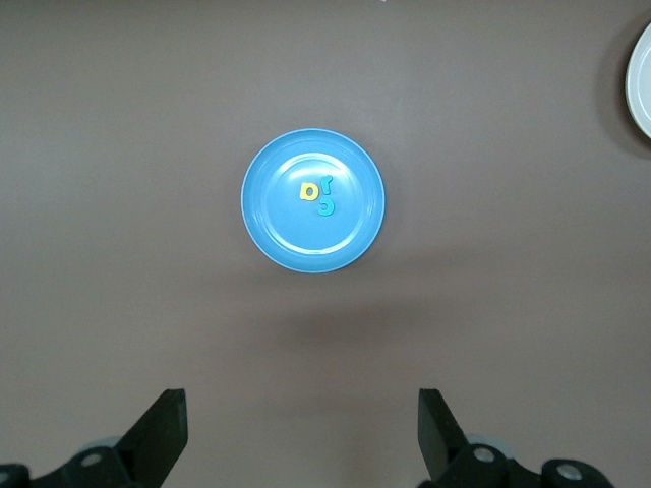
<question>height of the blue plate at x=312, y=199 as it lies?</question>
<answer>2.0 centimeters</answer>
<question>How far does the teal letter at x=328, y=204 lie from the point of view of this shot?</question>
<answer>56.0 centimeters</answer>
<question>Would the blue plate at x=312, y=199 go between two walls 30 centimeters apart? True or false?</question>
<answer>true</answer>
